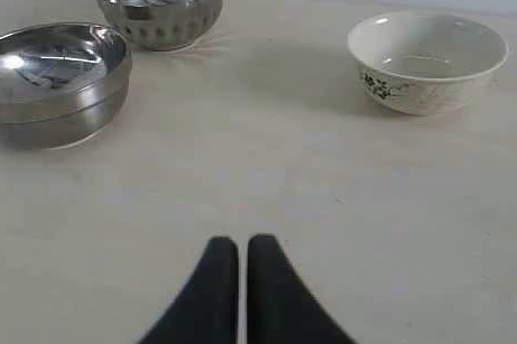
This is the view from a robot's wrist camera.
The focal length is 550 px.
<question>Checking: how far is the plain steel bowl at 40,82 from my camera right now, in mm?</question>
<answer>479 mm</answer>
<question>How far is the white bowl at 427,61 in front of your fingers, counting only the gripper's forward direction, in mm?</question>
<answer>400 mm</answer>
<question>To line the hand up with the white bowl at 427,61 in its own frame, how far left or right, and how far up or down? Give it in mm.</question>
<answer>right: 174 mm, then down: 50 mm</answer>
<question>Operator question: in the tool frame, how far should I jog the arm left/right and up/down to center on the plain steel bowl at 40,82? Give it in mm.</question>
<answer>left: 172 mm, then down: 59 mm</answer>
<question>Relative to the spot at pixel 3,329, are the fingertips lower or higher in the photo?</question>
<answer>higher</answer>
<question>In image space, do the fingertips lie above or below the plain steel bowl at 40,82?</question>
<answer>below</answer>
